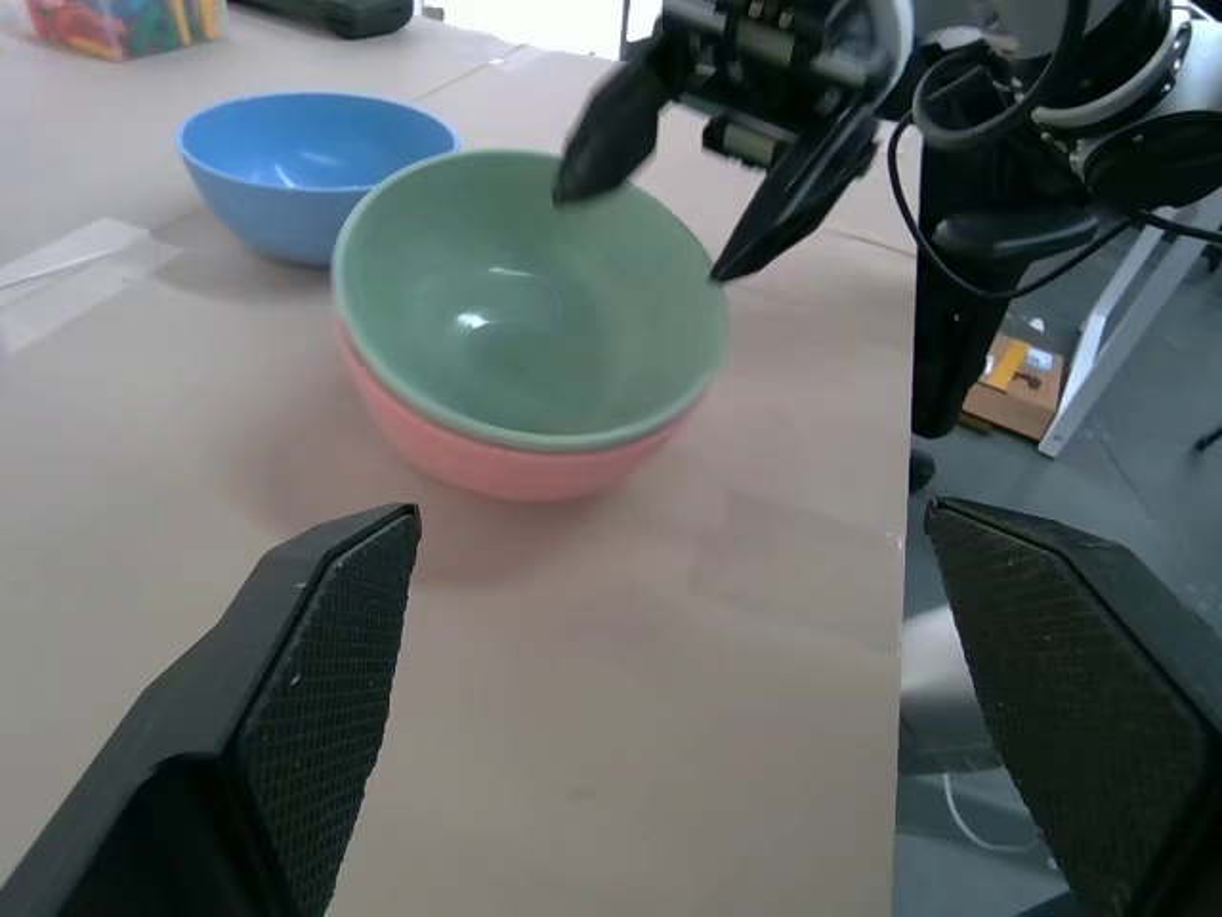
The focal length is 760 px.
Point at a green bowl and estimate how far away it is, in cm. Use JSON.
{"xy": [537, 325], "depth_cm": 32.4}
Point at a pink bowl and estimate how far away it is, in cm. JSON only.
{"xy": [489, 469], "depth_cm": 23.3}
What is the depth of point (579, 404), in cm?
30.5
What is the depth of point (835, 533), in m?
0.29
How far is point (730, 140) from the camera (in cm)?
27.6
